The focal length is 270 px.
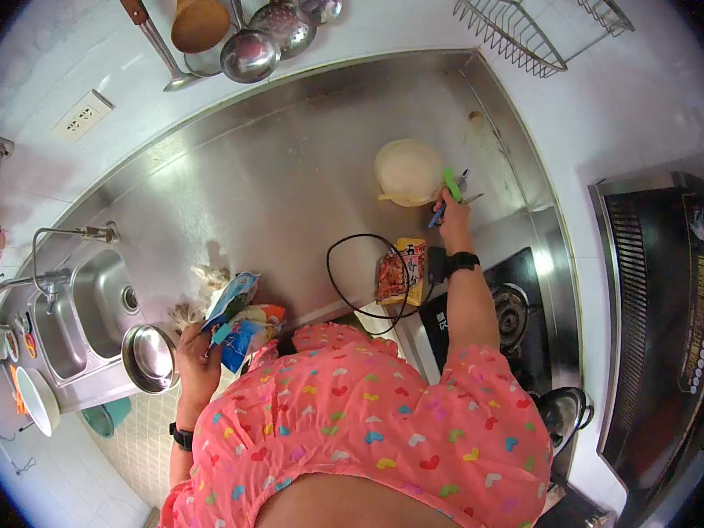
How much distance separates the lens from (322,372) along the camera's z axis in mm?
273

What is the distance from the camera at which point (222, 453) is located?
186mm

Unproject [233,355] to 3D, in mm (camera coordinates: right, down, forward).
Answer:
(-182, 140, 369)

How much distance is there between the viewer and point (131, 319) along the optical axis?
2.065 feet

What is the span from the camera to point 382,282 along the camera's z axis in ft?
1.936

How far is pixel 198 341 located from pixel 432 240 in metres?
0.562

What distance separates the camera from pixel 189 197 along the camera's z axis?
0.536 metres

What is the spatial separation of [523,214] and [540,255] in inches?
5.45

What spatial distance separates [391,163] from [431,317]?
1.303 feet

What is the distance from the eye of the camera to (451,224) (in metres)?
0.517

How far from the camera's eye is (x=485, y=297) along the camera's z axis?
428mm

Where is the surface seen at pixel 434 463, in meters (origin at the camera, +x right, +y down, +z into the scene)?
(0.065, 0.156, 0.162)

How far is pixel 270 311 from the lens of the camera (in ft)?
1.548

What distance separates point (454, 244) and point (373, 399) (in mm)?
367

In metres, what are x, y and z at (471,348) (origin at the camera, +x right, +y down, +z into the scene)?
(0.166, 0.117, 0.336)

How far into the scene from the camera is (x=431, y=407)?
0.714ft
